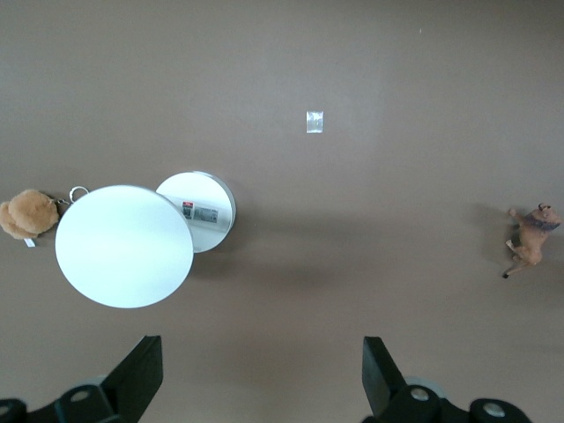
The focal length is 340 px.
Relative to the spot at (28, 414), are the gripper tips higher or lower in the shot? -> In the shot, the gripper tips appear higher than the spot at (28, 414).
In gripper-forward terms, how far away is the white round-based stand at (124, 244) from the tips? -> Still 14.4 centimetres.
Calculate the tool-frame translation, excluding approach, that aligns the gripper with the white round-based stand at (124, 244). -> Move 13.4 centimetres to the left and 2.3 centimetres up.
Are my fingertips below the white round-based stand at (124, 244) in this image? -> Yes.
